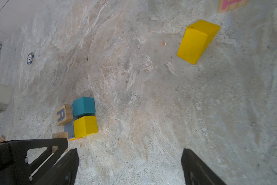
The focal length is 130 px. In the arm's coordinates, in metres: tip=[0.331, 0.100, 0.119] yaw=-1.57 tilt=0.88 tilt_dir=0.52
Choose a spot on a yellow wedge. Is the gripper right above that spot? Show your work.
Yellow wedge: at (196, 42)
Going straight down, the gripper lands at: (166, 139)
Gap right in the image ~ 0.055 m
Gap up in the image ~ 0.115 m
Image right, in the arm's axes = (cos(yaw), sin(yaw)) = (cos(-1.57), sin(-1.57)) = (0.001, -1.000)
Image up, in the arm's axes = (-sin(yaw), cos(yaw)) = (1.000, 0.001)
Move = gap right * image right + gap up * image up = 0.055 * (0.001, -1.000) + 0.115 * (1.000, 0.001) = (0.115, -0.055) m
Target = tip + move = (0.331, 0.100) + (0.115, -0.055) = (0.446, 0.045) m
Length of the move = sqrt(0.115**2 + (-0.055)**2) = 0.127 m
Lined up (within 0.02 m)? 0.127 >= 0.02, so no
